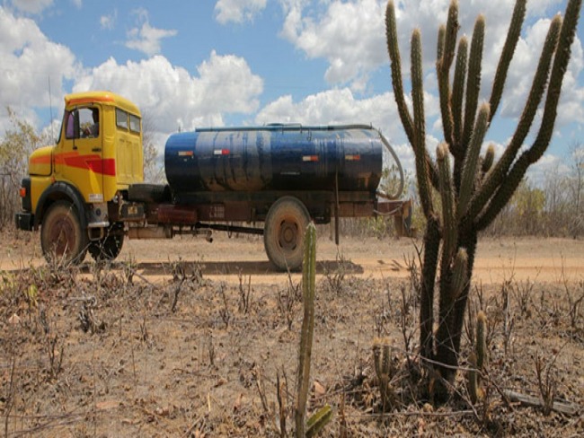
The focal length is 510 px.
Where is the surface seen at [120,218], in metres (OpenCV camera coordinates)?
(-3.29, -0.01, 9.72)

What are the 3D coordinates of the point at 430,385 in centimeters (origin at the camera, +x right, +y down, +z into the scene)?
(90, 108, 328)

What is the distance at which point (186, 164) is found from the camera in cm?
932

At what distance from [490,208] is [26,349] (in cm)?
386

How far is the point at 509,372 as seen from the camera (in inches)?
141

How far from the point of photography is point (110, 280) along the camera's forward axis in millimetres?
5727

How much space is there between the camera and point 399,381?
3.39 m

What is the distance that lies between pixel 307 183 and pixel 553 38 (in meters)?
6.32

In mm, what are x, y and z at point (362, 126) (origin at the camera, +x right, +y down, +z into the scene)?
(1342, -1769, 9617)

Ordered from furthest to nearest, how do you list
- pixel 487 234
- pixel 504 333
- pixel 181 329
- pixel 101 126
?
1. pixel 487 234
2. pixel 101 126
3. pixel 181 329
4. pixel 504 333

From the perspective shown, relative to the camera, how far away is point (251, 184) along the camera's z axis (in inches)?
369

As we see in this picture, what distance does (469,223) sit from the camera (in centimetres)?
334

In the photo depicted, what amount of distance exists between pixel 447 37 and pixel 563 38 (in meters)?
0.73

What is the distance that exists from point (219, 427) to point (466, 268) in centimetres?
183

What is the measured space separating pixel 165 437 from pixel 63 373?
3.94 feet

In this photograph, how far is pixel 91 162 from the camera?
31.2ft

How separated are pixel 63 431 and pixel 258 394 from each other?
4.04ft

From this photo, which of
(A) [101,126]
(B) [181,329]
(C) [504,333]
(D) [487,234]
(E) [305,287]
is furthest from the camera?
(D) [487,234]

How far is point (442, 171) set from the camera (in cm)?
317

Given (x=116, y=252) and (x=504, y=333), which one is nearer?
(x=504, y=333)

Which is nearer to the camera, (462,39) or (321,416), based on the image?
(321,416)

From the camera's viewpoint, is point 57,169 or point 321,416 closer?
point 321,416

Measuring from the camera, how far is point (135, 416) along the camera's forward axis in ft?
10.6
